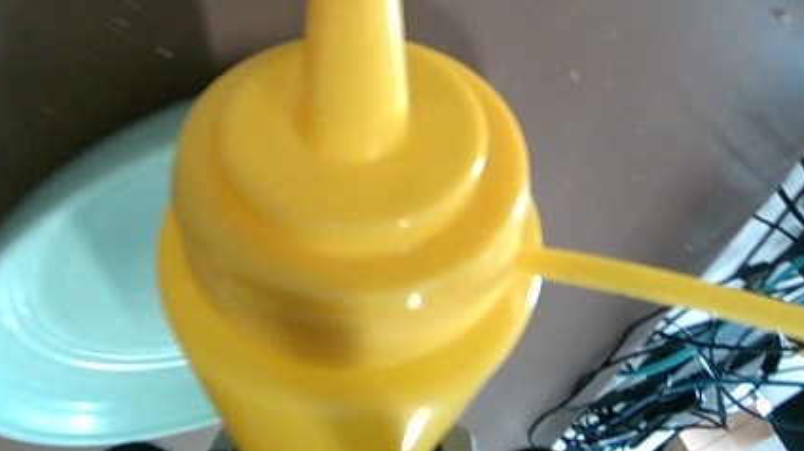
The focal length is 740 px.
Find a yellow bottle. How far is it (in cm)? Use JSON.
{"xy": [351, 220], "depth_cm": 9.5}
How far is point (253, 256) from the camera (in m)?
0.094
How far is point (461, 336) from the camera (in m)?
0.100
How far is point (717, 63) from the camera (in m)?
0.357
